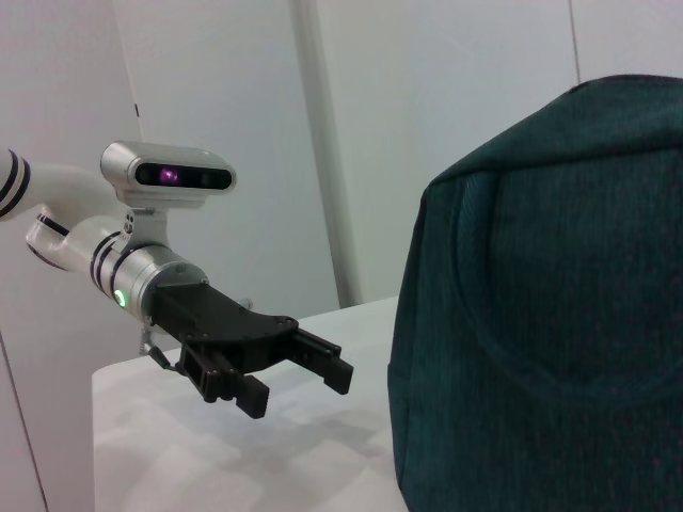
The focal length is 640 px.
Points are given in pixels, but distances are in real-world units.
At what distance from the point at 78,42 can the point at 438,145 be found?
2.583ft

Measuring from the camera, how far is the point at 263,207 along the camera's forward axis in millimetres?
1348

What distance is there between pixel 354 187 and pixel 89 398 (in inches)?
28.25

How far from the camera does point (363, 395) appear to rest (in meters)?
0.559

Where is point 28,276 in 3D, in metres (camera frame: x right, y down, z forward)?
(-0.646, 0.038, 1.316)

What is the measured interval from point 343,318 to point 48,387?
32.93 inches

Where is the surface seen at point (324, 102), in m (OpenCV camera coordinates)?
(-0.047, -0.306, 1.275)

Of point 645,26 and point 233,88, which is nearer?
point 645,26

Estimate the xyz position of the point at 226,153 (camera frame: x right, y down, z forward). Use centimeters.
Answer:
(-25.0, -21.6, 132.7)

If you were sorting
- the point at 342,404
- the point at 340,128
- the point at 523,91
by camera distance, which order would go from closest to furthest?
the point at 342,404, the point at 523,91, the point at 340,128

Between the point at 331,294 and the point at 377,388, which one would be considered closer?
the point at 377,388

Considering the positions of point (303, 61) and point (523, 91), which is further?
point (303, 61)

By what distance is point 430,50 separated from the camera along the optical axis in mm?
915

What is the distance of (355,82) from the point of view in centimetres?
114.1

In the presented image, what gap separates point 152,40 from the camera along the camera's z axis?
1.286 m

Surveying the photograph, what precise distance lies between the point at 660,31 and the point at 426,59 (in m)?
0.386

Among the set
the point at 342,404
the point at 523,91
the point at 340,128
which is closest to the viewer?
the point at 342,404

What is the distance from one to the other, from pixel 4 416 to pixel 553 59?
124.2 cm

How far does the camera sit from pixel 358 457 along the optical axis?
450mm

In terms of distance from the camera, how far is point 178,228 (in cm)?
135.8

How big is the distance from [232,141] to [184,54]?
189 mm

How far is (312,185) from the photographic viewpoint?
1338mm

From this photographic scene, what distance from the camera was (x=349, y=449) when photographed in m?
0.464
